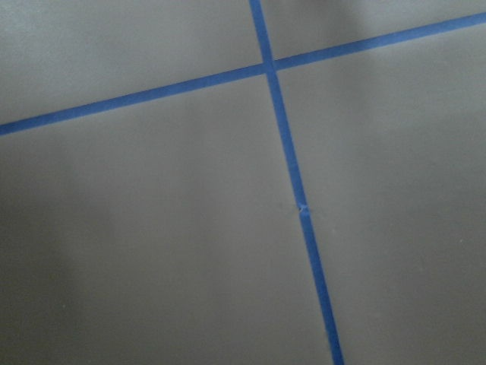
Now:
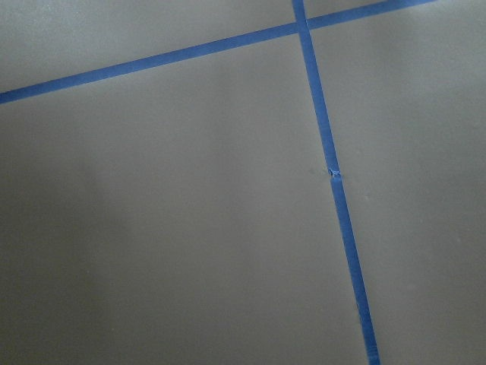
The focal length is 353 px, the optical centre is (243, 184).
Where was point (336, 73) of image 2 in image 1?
[302, 112]
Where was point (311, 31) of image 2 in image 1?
[278, 72]
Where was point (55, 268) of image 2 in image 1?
[31, 305]
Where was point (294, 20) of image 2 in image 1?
[261, 62]
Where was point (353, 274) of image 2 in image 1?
[322, 305]
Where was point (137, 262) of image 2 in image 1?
[113, 298]
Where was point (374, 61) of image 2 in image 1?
[338, 100]
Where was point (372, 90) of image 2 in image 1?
[337, 128]
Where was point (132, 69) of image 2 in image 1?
[105, 109]
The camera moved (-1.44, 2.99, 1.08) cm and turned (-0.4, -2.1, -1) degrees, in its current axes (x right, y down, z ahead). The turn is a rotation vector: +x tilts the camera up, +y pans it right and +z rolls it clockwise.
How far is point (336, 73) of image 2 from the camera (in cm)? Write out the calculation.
Same point in image 1: (302, 112)
Lens distortion: small
Without the rotation = (302, 112) rotated by (0.4, 2.1, 1) degrees = (317, 110)
Parallax in y = 110 - 73 = 37 px
Pixels from centre = 110 - 184 = -74 px
Depth = (focal length × move down - pixels from centre × move ahead) / parallax = (353 × 2.99 - (-74) × 1.08) / 37 = (1055.47 - (-79.92)) / 37 = 1135.39 / 37 = 30.7 cm
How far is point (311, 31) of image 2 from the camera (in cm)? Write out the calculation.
Same point in image 1: (278, 72)
Lens distortion: small
Without the rotation = (278, 72) rotated by (0.4, 2.1, 1) degrees = (293, 70)
Parallax in y = 70 - 31 = 39 px
Pixels from centre = 70 - 184 = -114 px
Depth = (focal length × move down - pixels from centre × move ahead) / parallax = (353 × 2.99 - (-114) × 1.08) / 39 = (1055.47 - (-123.12)) / 39 = 1178.59 / 39 = 30.2 cm
